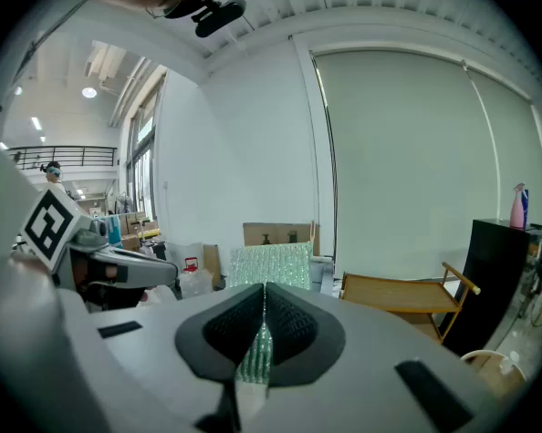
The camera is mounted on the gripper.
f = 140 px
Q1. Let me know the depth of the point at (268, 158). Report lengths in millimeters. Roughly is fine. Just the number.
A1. 979

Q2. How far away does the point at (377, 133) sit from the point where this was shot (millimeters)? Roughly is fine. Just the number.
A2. 764

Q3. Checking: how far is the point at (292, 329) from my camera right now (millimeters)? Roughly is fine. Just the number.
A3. 72

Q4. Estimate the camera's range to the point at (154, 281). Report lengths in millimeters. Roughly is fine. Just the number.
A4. 133

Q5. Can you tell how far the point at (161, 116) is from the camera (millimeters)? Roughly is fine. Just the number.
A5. 1632

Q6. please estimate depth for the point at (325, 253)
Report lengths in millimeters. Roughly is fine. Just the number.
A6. 869

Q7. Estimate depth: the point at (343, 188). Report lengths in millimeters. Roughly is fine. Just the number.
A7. 920

